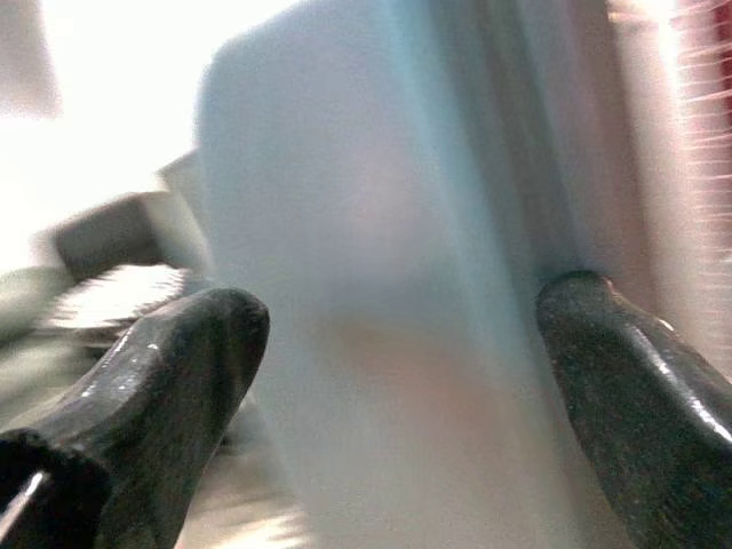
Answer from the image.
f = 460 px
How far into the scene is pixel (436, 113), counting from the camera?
~8.8 cm
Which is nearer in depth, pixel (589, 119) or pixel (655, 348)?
Pixel (655, 348)
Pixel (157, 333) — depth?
~7.0 cm
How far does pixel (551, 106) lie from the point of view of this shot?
~8.9 cm
